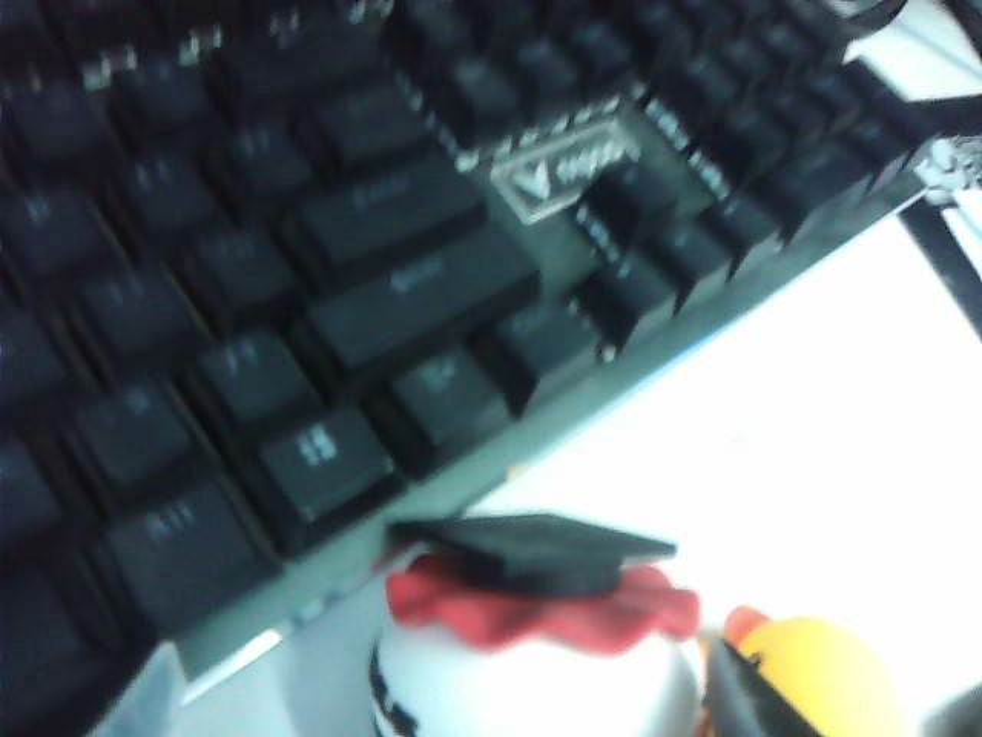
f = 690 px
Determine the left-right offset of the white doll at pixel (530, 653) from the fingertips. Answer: Probably 1.3 cm to the right.
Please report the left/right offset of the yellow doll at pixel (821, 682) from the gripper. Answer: I'd say 6.0 cm to the right.
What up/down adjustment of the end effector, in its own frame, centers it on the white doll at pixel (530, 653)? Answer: About 0.3 cm down.
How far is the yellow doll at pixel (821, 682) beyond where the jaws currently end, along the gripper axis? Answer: Still 0.9 cm.
